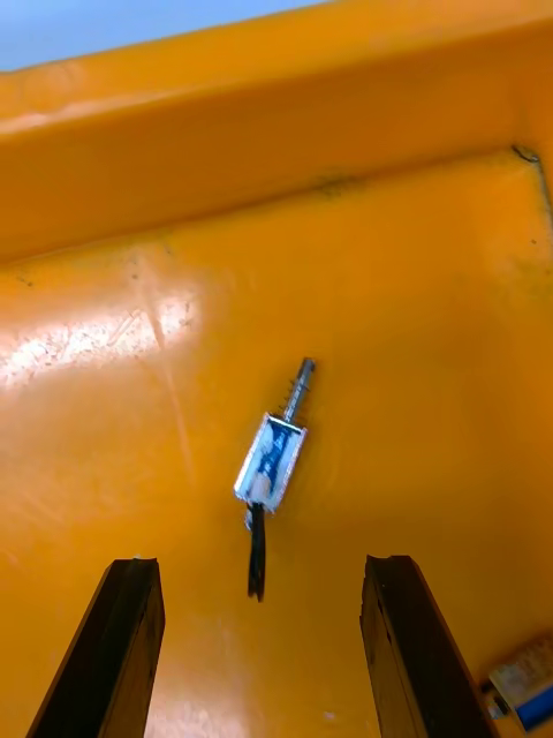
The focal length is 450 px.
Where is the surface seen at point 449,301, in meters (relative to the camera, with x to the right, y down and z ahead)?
(0.069, -0.021, 0.169)

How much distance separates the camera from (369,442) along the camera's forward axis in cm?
16.7

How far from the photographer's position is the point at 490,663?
0.17 m

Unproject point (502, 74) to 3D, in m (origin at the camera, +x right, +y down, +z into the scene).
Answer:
(0.065, -0.078, 0.123)

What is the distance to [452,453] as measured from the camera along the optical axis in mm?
167

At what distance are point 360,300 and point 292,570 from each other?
0.10 meters

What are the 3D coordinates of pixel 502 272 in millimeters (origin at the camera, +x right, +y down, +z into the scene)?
(89, -32, 169)

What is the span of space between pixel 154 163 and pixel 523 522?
177 mm

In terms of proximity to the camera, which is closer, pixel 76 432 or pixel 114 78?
pixel 114 78

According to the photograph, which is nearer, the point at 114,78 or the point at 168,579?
the point at 114,78

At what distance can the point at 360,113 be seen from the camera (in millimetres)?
127

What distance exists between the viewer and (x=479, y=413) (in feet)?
0.55

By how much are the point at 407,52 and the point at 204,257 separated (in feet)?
0.29

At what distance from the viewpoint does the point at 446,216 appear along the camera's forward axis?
0.17 metres

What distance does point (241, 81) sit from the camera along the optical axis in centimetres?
10.5

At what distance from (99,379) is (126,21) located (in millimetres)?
135

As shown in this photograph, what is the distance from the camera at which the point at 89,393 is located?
16.5cm

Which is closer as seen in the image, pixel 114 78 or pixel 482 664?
pixel 114 78

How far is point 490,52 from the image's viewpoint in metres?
0.11

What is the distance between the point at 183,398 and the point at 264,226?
7.0 centimetres

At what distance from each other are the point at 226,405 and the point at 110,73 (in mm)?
106
